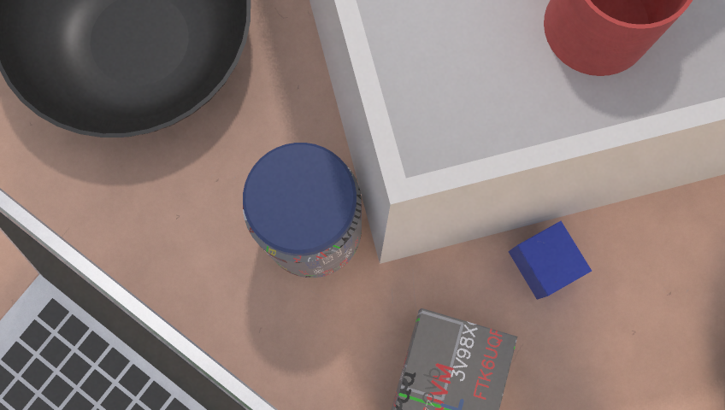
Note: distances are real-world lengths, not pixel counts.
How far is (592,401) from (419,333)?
5.34 inches

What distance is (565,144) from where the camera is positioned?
0.333m

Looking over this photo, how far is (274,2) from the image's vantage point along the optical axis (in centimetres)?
58.4

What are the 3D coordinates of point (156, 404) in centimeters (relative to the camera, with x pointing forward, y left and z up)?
(51.1, 14.3, -13.9)

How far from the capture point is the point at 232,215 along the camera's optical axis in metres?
0.550

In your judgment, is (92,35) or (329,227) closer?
(329,227)

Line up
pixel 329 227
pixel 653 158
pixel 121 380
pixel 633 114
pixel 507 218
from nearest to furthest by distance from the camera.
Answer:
pixel 653 158 < pixel 329 227 < pixel 507 218 < pixel 121 380 < pixel 633 114

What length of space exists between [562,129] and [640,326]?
0.156 metres

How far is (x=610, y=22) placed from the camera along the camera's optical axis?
488 mm

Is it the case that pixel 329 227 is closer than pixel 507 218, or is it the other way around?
pixel 329 227

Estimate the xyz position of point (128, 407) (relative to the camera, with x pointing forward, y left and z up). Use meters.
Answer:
(0.511, 0.162, -0.141)

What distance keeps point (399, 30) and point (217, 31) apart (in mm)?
141

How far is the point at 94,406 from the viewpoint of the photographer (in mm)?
511

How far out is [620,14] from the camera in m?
0.574

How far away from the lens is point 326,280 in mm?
540

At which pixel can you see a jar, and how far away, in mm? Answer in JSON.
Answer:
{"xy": [303, 208], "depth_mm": 431}

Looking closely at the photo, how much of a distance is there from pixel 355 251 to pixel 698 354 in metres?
0.258

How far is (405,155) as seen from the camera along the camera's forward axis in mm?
556
